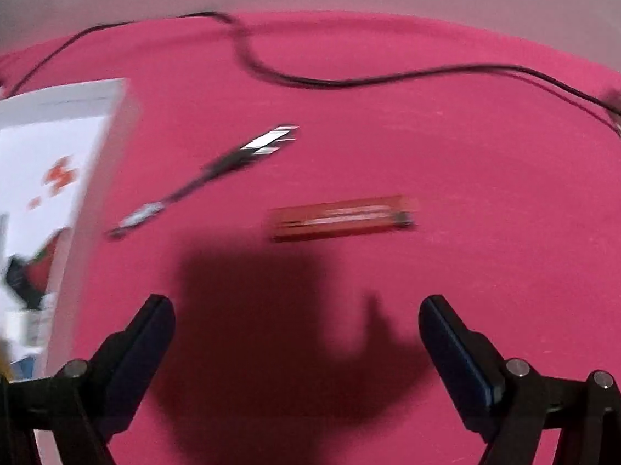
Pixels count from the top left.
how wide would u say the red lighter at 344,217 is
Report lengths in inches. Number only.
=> 0.8
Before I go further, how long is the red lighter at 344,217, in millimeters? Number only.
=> 81
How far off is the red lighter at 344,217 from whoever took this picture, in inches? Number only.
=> 7.2
